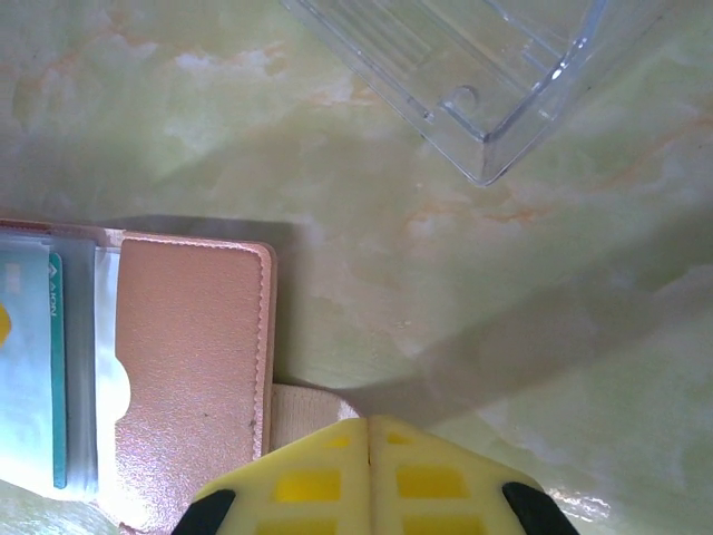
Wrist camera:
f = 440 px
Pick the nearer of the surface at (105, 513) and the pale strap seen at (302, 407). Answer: the pale strap seen at (302, 407)
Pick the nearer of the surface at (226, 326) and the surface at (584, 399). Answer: the surface at (584, 399)
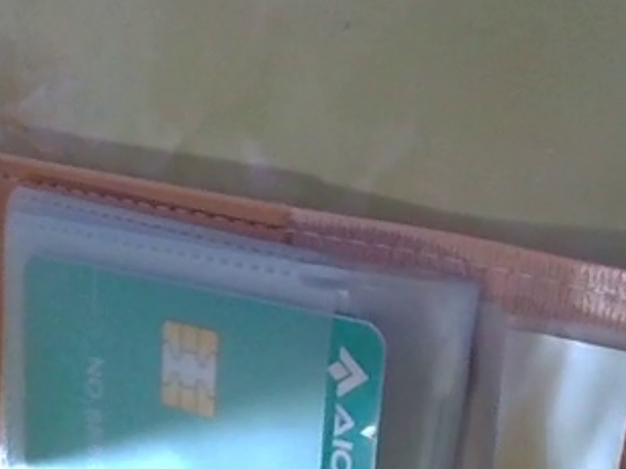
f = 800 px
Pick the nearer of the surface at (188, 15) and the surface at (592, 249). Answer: the surface at (592, 249)
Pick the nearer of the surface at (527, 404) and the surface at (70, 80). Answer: the surface at (527, 404)
